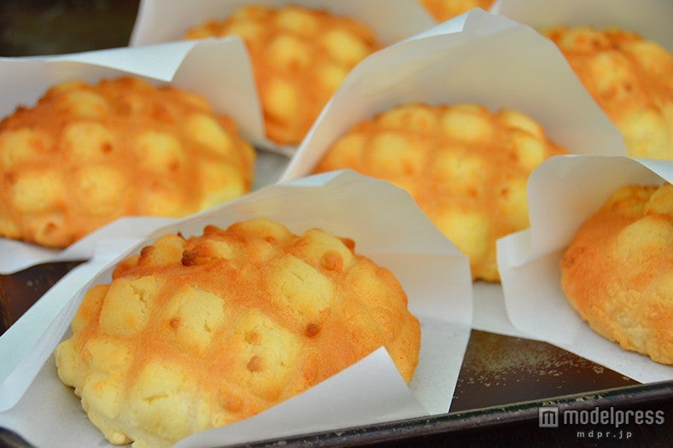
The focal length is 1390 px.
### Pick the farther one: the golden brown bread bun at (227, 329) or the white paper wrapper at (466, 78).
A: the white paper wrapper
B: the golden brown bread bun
A

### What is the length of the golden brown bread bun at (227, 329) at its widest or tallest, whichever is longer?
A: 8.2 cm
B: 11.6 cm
B

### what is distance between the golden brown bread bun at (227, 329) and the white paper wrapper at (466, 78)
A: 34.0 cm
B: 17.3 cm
B

